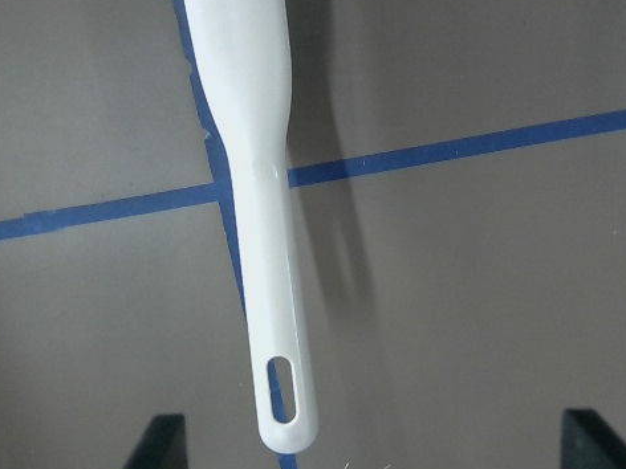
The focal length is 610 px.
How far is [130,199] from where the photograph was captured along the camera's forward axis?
0.31 m

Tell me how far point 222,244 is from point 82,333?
0.09 meters

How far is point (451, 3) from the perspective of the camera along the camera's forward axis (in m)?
0.28

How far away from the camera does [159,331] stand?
0.34 metres

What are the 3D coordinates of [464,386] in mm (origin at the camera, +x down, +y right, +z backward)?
(87, 87, -353)

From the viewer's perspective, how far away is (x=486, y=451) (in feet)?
1.21

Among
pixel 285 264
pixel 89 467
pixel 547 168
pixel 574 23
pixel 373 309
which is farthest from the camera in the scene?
pixel 89 467

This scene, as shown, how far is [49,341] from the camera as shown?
0.34 m

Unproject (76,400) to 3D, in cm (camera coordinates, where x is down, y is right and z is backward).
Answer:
(9.3, -13.2, -35.2)

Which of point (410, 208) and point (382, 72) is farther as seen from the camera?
point (410, 208)

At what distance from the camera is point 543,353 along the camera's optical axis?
34.7 cm

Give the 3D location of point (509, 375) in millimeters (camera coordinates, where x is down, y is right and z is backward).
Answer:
(80, 112, -352)

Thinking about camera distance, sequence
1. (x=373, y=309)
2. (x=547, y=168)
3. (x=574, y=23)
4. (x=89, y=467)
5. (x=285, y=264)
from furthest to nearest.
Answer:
(x=89, y=467) → (x=373, y=309) → (x=547, y=168) → (x=574, y=23) → (x=285, y=264)

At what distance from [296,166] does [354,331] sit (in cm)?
9.9

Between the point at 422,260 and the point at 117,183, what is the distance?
0.16 meters

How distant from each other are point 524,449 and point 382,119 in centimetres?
21.8

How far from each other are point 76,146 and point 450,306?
21.1cm

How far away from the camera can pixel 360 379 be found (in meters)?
0.35

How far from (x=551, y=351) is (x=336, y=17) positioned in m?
0.22

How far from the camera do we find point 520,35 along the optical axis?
0.29m

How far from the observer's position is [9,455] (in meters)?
0.36

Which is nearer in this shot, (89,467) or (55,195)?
(55,195)

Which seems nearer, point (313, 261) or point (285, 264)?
point (285, 264)
